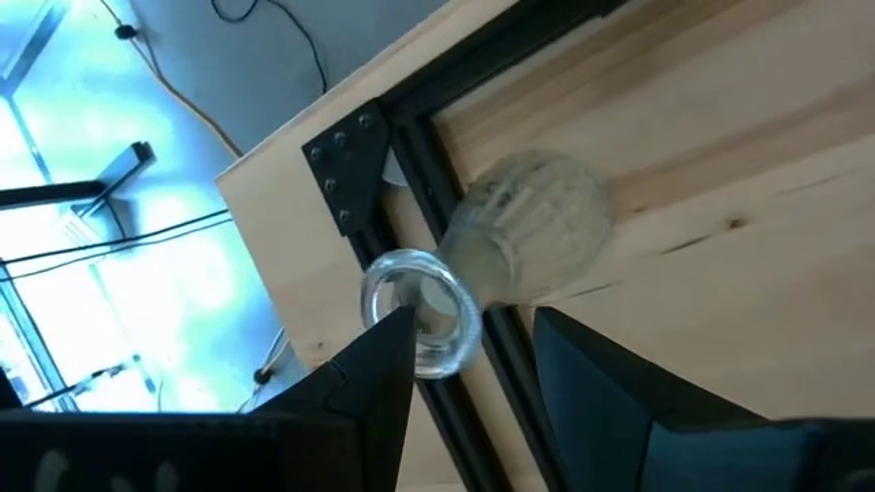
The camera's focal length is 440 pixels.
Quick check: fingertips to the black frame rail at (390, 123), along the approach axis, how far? 15.2 centimeters
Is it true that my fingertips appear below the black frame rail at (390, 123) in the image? yes
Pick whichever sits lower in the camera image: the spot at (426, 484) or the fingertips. the spot at (426, 484)
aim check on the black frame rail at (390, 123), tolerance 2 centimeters no
